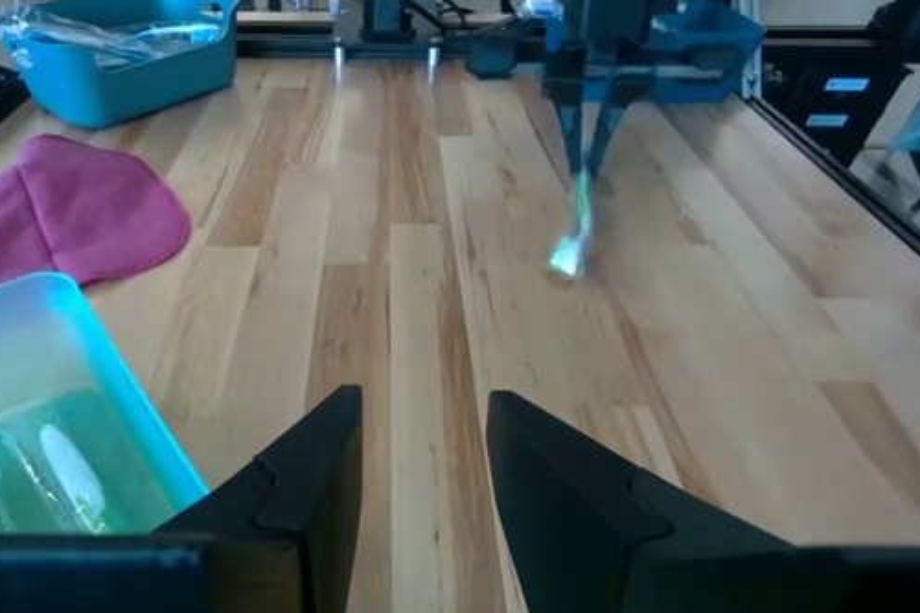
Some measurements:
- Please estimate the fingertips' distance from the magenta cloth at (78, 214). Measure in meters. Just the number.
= 0.394
